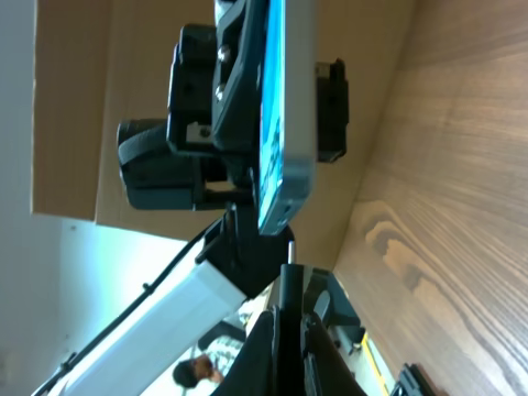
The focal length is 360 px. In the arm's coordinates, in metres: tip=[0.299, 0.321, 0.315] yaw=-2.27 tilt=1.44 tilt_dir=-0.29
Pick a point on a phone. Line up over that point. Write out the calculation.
Phone: pixel (288, 99)
Spot straight below the gripper: right of the picture
Error right in the picture ≈ 0.050 m (measured parallel to the ground, though from here the point appears left of the landing spot)
Error up in the picture ≈ 0.026 m
Picture right, in the arm's axes = (cos(yaw), sin(yaw)) = (cos(-2.27), sin(-2.27)) = (-0.644, -0.765)
Picture up, in the arm's axes = (-sin(yaw), cos(yaw)) = (0.765, -0.644)
Move = error right × picture right + error up × picture up = 0.050 × (-0.644, -0.765) + 0.026 × (0.765, -0.644) = (-0.012, -0.055) m
Goal = tip + move = (0.299, 0.321) + (-0.012, -0.055) = (0.287, 0.266) m
Length of the move = √((-0.012)² + (-0.055)²) = 0.056 m
Lined up already (within 0.02 m)? 0.056 ≥ 0.02, so no
